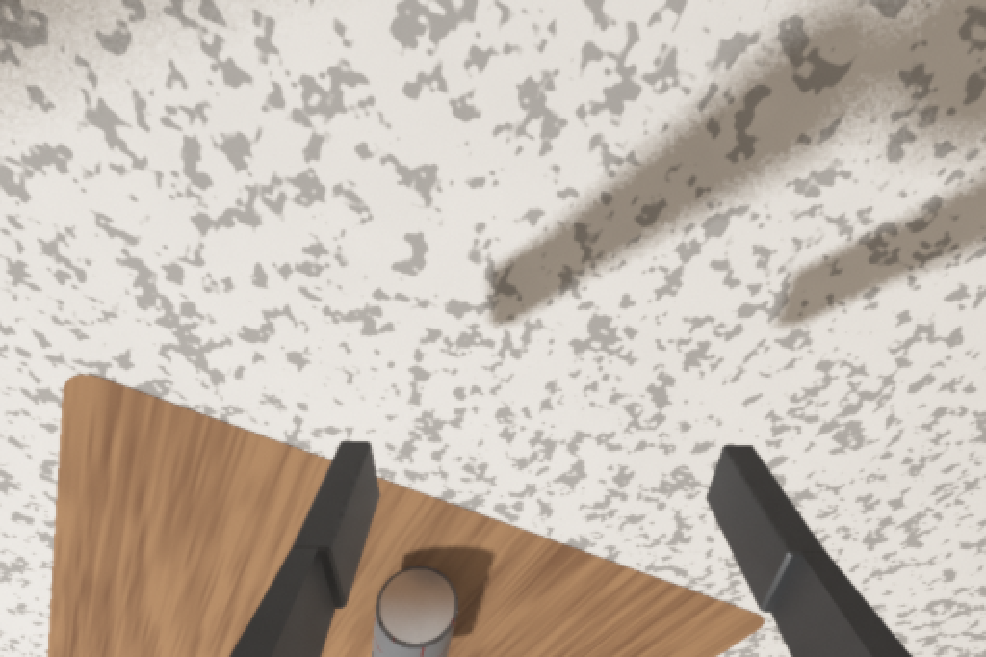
am i left of the point at 960,605
True or false? True.
Which would be closer to the fingertips, the battery at 413,630 or the point at 615,183? point at 615,183
How much does the wrist need to advance for the fingertips to be even with the point at 960,605 (m)? 0.050
Camera view: the point at 361,191 left or right of the gripper? left
how far do the fingers have to go forward to get to the point at 361,191
Use m. 0.045
vertical gripper-frame offset to the point at 960,605 (m)? down 0.135
